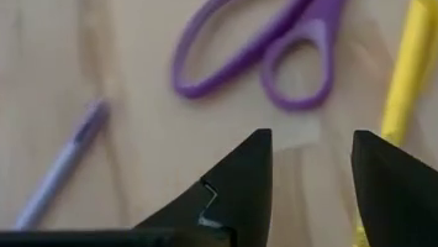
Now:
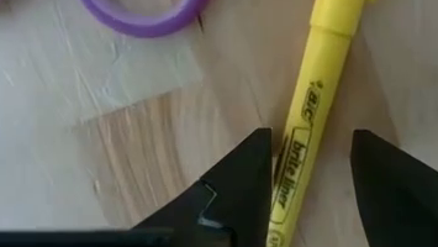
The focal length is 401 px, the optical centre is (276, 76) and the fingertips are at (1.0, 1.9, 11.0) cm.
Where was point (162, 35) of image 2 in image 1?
[302, 109]
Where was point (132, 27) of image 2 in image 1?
[287, 103]
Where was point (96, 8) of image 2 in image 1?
[270, 92]
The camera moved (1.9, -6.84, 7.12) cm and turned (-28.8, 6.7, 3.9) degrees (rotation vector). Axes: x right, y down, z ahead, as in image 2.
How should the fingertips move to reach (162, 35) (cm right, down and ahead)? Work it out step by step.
Match in image 1: (302, 109)
Lens distortion: small
Corrected for the turn = (302, 109) rotated by (28.8, -6.7, -3.9) degrees = (249, -104)
Parallax in y = -104 − 35 = -139 px
Pixels from centre = -104 − 76 = -180 px
Depth = (focal length × move down − pixels from centre × move ahead) ÷ parallax = (401 × (-6.84) − (-180) × 7.12) ÷ (-139) = (-2742.84 − (-1281.6)) ÷ (-139) = -1461.24 ÷ (-139) = 10.5 cm
Right of the camera = (x − centre x) × depth ÷ focal length = (162 − 276) × 10.5 ÷ 401 = -3.0 cm
Down from the camera = (y − centre y) × depth ÷ focal length = (35 − 76) × 10.5 ÷ 401 = -1.1 cm
Offset = (right, down, depth) − fingertips = (-3.0, -1.1, 10.5) − (1.0, 1.9, 11.0) = (-4.0, -3.0, -0.5) cm
Between the fingers? no
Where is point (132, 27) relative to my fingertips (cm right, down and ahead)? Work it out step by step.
Match in image 1: (287, 103)
Lens distortion: small
Corrected for the turn = (287, 103) rotated by (28.8, -6.7, -3.9) degrees = (232, -110)
Parallax in y = -110 − 27 = -137 px
Pixels from centre = -110 − 76 = -186 px
Depth = (focal length × move down − pixels from centre × move ahead) ÷ parallax = (401 × (-6.84) − (-186) × 7.12) ÷ (-137) = (-2742.84 − (-1324.32)) ÷ (-137) = -1418.52 ÷ (-137) = 10.4 cm
Right of the camera = (x − centre x) × depth ÷ focal length = (132 − 276) × 10.4 ÷ 401 = -3.7 cm
Down from the camera = (y − centre y) × depth ÷ focal length = (27 − 76) × 10.4 ÷ 401 = -1.3 cm
Offset = (right, down, depth) − fingertips = (-3.7, -1.3, 10.4) − (1.0, 1.9, 11.0) = (-4.7, -3.2, -0.6) cm
Between the fingers? no
